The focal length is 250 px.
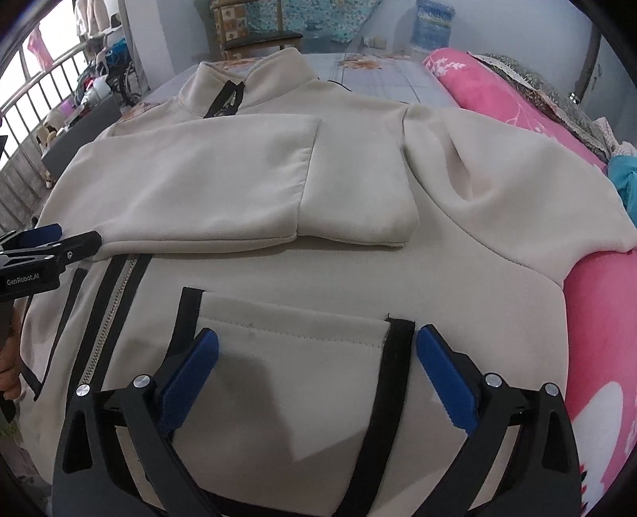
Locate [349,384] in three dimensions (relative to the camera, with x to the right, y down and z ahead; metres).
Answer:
(0.016, 0.056, 0.102)

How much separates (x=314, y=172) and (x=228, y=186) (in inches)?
2.18

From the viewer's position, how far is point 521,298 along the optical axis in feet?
0.354

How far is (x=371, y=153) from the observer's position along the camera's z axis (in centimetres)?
15.4

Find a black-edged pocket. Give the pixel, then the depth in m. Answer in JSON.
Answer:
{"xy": [294, 330], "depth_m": 0.115}

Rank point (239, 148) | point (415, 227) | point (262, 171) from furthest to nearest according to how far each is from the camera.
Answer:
point (239, 148)
point (262, 171)
point (415, 227)

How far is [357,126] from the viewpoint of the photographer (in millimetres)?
182

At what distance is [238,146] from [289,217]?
3.82 inches

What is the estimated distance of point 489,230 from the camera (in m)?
0.119

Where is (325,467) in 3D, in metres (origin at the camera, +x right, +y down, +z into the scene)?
(0.004, 0.092, 0.083)

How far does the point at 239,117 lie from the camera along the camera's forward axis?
0.191 metres

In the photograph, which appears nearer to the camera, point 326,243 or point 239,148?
point 326,243

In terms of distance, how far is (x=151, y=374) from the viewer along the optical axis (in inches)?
4.00

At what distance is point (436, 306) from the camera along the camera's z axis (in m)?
0.113

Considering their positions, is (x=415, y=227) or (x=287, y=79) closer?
(x=415, y=227)

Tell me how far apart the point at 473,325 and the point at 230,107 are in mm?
301

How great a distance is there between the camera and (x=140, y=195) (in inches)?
5.99

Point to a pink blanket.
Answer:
(597, 318)

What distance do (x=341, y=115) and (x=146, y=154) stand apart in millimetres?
198
